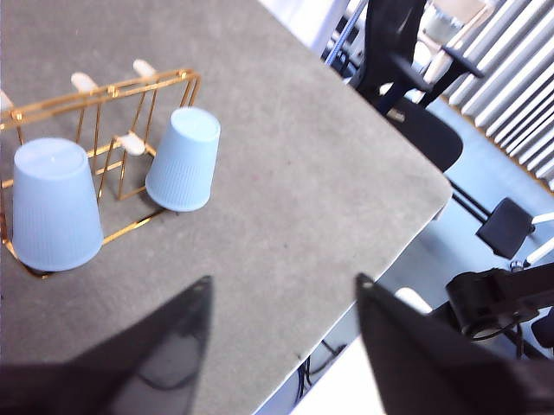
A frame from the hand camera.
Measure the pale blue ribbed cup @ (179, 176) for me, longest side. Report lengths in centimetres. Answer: Best guess, 13.4 cm.
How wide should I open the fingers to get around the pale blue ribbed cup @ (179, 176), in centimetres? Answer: It's about 7.1 cm across.
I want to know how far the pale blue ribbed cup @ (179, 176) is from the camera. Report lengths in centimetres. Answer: Approximately 47.8 cm.
